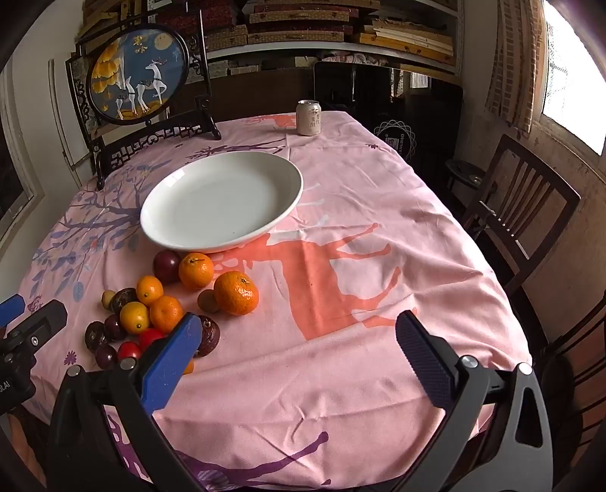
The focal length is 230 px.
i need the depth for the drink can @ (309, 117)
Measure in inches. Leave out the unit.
20.3

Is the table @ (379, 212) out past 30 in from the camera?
no

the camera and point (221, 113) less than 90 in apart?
yes

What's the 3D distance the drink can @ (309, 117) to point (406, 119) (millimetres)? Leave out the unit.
944

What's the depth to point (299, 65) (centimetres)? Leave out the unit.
103.4

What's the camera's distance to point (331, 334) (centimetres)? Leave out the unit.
18.7

